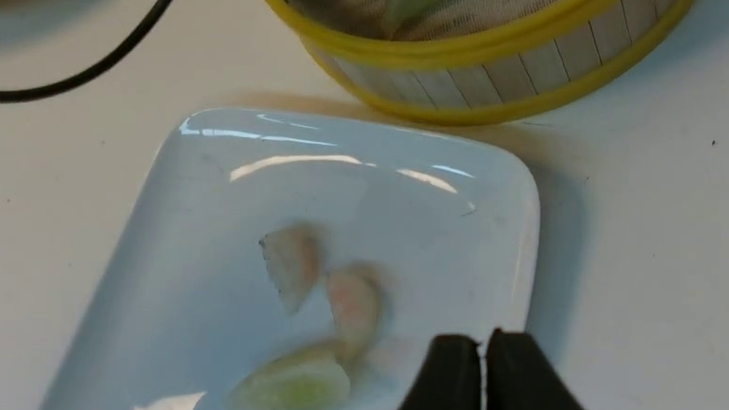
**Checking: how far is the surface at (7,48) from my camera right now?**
0.626 metres

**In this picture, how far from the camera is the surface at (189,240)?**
0.486 metres

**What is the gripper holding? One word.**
Nothing

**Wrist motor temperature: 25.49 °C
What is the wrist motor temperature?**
The wrist motor temperature is 25.49 °C.

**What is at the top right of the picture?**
It is a round steamer-like basket with yellow rims.

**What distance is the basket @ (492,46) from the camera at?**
0.381 metres

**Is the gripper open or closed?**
The gripper looks closed, or very nearly so.

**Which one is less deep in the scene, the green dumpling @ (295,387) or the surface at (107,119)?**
The green dumpling @ (295,387)

